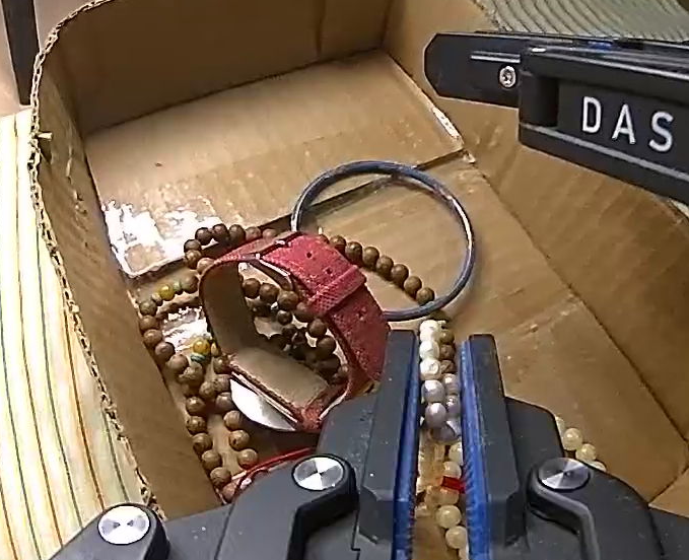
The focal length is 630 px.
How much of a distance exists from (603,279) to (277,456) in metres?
0.136

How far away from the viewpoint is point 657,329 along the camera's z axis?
20.8 centimetres

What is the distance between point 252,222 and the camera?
239mm

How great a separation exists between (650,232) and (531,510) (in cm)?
15.3

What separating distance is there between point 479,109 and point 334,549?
21.8 cm

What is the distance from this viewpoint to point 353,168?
9.95 inches

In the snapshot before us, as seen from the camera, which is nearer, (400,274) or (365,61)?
(400,274)

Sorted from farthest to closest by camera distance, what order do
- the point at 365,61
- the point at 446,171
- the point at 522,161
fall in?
the point at 365,61, the point at 446,171, the point at 522,161

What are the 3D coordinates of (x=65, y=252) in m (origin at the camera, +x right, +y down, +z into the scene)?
(-0.081, -0.006, 0.168)

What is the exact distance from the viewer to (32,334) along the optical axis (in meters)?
0.214

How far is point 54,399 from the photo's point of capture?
202 mm

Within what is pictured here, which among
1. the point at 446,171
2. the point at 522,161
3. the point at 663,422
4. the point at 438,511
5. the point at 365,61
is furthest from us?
the point at 365,61

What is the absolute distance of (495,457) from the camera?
8.5 cm

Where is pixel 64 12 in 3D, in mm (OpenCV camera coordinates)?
(-165, -144, 308)

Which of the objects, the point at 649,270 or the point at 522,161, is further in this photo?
the point at 522,161

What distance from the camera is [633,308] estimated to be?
0.216m

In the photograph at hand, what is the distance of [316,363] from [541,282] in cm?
9.8

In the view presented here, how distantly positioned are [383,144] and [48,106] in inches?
5.53

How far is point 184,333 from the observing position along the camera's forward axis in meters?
0.214

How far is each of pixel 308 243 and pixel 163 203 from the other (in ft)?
0.302

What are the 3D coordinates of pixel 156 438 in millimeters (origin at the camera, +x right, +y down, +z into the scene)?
(-52, 44, 163)

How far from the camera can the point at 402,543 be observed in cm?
7.7

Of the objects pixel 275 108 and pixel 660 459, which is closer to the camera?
pixel 660 459
